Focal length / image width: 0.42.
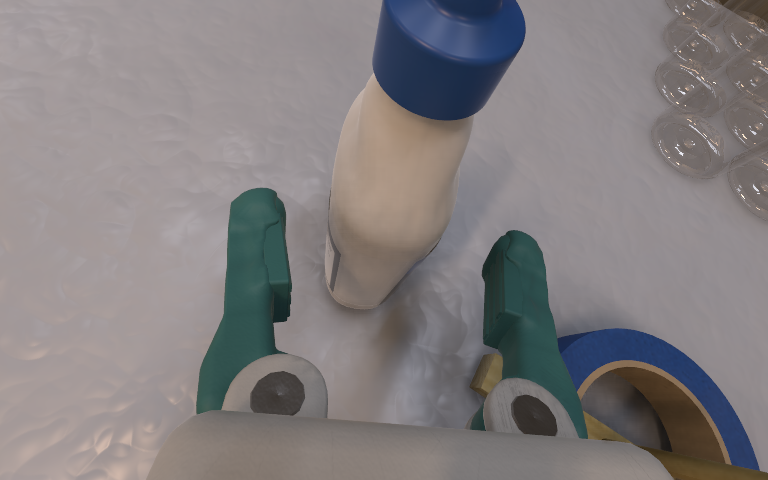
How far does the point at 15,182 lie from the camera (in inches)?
7.12

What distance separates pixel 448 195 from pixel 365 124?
0.099ft

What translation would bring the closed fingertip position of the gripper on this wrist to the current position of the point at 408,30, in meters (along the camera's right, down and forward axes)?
(0.002, -0.035, -0.062)

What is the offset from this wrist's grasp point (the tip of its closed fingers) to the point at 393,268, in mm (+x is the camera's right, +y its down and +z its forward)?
(1, 12, -8)

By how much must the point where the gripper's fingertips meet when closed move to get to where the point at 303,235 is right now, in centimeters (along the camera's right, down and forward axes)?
(-4.9, 0.0, 7.6)

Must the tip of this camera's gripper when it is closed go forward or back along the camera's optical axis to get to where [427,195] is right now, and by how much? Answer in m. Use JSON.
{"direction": "back", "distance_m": 0.032}

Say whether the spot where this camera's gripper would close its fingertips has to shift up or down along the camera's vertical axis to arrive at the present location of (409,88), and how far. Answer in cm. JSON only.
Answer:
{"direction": "up", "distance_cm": 2.9}

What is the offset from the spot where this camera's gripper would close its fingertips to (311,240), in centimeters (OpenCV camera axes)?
(-4.5, 0.2, 7.6)

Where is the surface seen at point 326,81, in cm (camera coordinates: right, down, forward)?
(-4.1, -11.4, 24.5)

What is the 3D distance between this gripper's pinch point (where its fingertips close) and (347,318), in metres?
0.081

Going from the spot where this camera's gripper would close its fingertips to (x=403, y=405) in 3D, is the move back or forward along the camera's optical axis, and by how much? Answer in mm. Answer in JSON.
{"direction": "forward", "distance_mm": 52}

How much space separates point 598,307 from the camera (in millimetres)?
218

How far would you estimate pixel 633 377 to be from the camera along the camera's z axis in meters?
0.180

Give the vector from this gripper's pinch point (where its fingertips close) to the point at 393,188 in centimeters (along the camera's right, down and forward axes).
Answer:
(0.0, -1.1, -3.4)

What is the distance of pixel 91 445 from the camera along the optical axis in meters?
0.147

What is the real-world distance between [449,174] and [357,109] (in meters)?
0.036

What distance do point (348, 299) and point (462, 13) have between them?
5.16 inches

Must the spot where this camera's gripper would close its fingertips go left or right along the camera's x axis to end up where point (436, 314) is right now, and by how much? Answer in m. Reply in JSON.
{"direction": "right", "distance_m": 0.028}

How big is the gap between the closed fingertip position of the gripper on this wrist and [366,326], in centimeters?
8.2

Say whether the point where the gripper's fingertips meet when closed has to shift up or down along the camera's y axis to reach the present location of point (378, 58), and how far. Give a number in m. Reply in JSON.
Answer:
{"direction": "up", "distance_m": 0.036}
